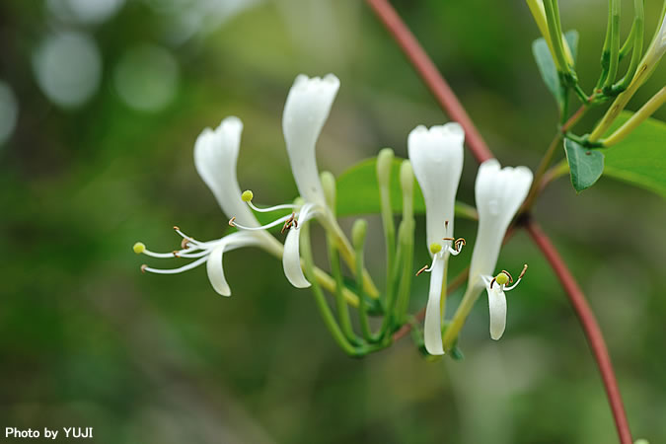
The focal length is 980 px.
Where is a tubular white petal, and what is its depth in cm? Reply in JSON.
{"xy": [307, 129], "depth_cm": 18.5}
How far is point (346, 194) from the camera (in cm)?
21.3
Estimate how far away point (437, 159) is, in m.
0.17
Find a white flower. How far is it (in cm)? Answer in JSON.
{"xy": [439, 209], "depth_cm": 17.4}
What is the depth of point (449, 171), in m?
0.17
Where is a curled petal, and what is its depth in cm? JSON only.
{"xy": [495, 211], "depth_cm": 17.3}
